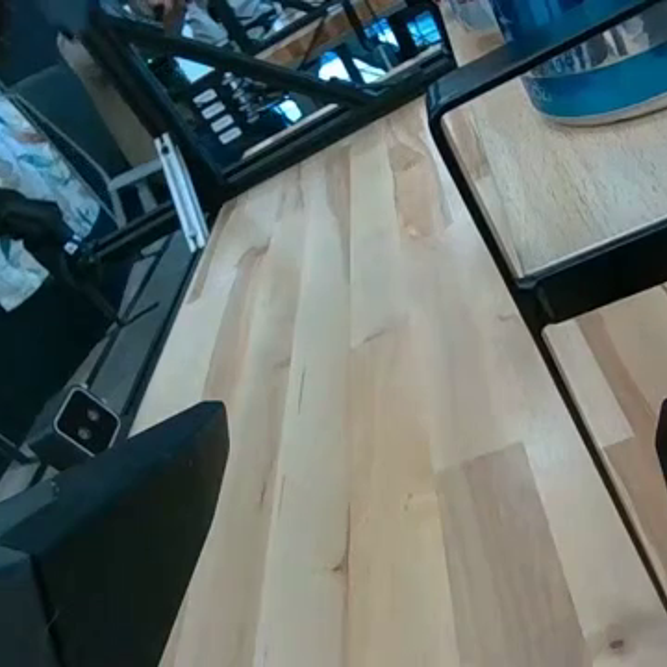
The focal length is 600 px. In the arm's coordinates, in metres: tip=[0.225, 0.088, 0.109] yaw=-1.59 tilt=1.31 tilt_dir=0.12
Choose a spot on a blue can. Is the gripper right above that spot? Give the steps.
Blue can: at (641, 47)
Going straight down, the gripper lands: below the image
Error right in the image ≈ 0.058 m
Error up in the image ≈ 0.051 m
Image right, in the arm's axes = (cos(yaw), sin(yaw)) = (cos(-1.59), sin(-1.59)) = (-0.019, -1.000)
Image up, in the arm's axes = (-sin(yaw), cos(yaw)) = (1.000, -0.019)
Move = error right × image right + error up × image up = 0.058 × (-0.019, -1.000) + 0.051 × (1.000, -0.019) = (0.050, -0.059) m
New position = tip + move = (0.225, 0.088) + (0.050, -0.059) = (0.275, 0.029) m
Length of the move = √(0.050² + (-0.059)²) = 0.077 m
Lined up (within 0.02 m)? 0.077 ≥ 0.02, so no
